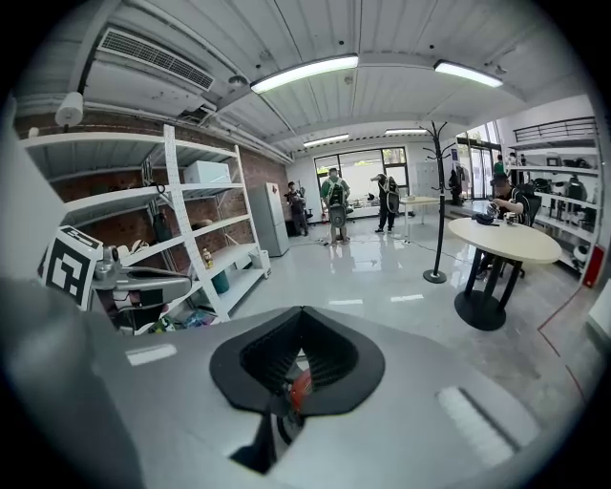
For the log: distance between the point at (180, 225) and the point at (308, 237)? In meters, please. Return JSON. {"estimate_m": 3.12}
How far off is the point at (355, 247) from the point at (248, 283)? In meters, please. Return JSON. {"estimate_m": 1.93}
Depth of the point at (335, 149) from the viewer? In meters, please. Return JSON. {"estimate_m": 4.31}
